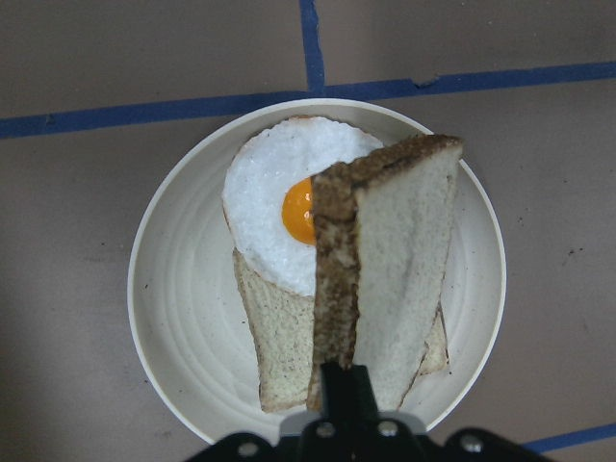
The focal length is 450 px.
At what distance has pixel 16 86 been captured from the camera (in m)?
0.222

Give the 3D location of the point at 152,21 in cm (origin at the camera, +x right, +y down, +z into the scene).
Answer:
(-8.0, -10.7, 22.7)

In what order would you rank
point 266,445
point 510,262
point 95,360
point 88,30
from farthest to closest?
point 510,262, point 95,360, point 88,30, point 266,445

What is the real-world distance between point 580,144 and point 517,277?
0.292 feet

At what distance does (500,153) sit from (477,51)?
60mm

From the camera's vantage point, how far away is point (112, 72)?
228 mm

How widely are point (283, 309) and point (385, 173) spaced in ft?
0.378

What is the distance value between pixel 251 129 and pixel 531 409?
0.251 metres

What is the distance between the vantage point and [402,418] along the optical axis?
134 millimetres

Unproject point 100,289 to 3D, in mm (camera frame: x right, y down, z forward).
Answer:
(-113, 31, 242)

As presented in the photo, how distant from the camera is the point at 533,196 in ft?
0.889

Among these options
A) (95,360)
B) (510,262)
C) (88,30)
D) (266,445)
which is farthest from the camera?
(510,262)

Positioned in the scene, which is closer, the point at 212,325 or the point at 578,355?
the point at 212,325

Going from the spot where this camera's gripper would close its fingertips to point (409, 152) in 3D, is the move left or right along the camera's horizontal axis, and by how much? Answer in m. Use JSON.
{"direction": "right", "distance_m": 0.025}

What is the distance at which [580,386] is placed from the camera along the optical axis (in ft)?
0.965

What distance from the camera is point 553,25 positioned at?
0.846 ft

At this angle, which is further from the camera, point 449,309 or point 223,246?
point 449,309

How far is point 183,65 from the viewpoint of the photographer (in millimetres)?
232

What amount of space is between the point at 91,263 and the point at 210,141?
96mm

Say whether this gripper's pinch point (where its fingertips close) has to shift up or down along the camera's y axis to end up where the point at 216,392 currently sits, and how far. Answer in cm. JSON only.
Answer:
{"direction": "down", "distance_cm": 3.1}

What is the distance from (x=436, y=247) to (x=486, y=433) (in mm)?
95

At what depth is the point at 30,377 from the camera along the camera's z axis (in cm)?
24.2

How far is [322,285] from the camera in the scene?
14.6cm

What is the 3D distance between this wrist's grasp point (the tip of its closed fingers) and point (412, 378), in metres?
0.065

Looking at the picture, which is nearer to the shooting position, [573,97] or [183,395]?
[183,395]

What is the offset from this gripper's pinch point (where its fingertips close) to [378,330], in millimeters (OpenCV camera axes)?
(14, -21, 5)

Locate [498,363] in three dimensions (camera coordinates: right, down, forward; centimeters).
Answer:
(11.9, 8.4, 28.3)
